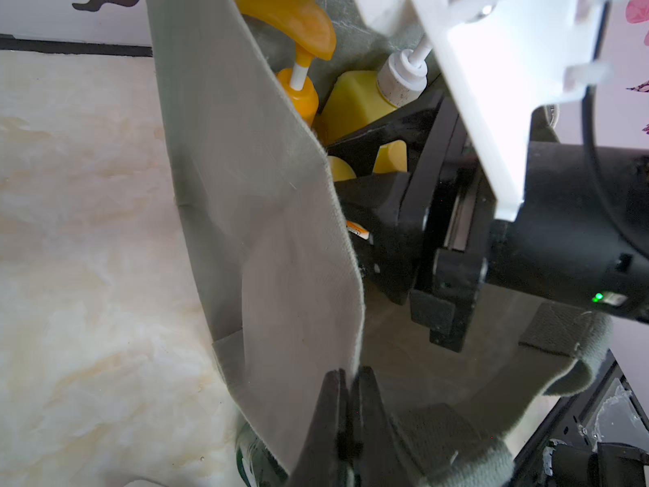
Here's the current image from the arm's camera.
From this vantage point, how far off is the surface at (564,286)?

About 93 mm

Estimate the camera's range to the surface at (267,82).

About 91 mm

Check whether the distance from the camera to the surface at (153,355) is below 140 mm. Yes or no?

No

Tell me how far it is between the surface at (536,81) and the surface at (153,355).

About 350 mm

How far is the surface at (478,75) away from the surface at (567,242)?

About 66 mm

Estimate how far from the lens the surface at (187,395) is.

About 292 mm

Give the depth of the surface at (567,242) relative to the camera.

About 87 mm

